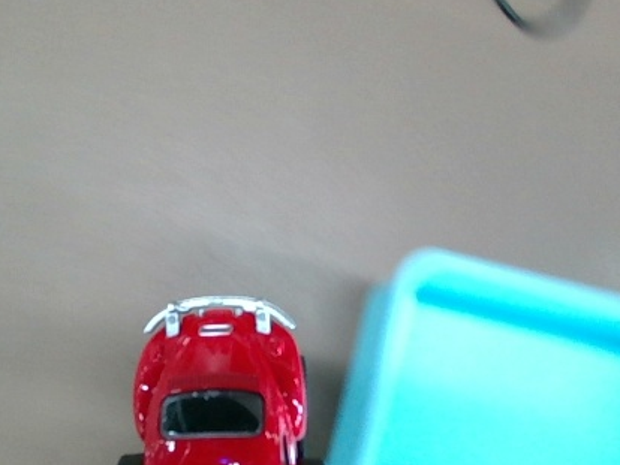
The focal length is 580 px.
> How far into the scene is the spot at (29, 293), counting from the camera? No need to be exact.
Roughly 12 inches.
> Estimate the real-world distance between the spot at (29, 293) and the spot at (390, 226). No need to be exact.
Estimated: 8 inches.
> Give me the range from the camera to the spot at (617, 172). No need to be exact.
The spot at (617, 172) sits about 14 inches away.
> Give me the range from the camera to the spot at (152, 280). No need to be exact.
The depth is 12 inches.
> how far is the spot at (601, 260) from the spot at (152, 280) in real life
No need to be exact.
It's about 10 inches.
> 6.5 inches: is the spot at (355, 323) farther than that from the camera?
Yes.
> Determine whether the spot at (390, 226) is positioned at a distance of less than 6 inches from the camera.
No.
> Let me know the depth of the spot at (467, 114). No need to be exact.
Maybe 13 inches.
